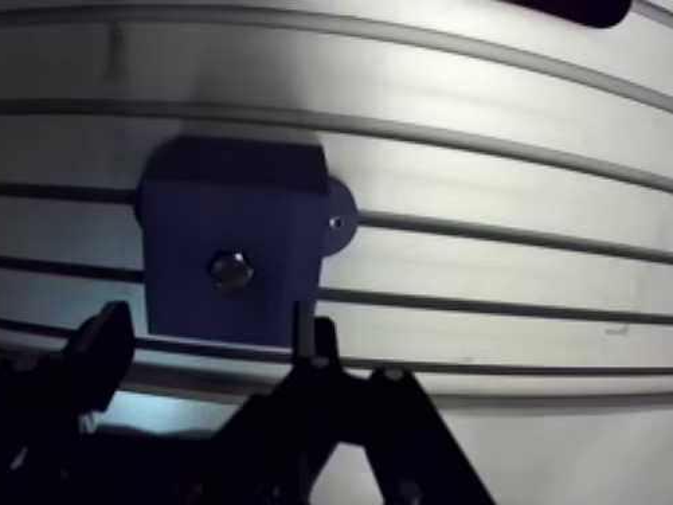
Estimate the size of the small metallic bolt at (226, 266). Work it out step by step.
True span ≈ 1.7 cm
Opposite edges: (218, 254), (242, 288)
Apparent span = √((242 - 218)² + (288 - 254)²) = 42 px
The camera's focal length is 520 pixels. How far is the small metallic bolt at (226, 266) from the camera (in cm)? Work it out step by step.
Depth = focal length × true span / apparent span = 520 × 1.7 / 42 = 21.0 cm
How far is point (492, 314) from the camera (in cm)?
31.0
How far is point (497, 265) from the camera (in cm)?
29.2
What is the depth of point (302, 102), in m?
0.246
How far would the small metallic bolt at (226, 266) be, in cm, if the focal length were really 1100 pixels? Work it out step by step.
Depth = focal length × true span / apparent span = 1100 × 1.7 / 42 = 44.5 cm
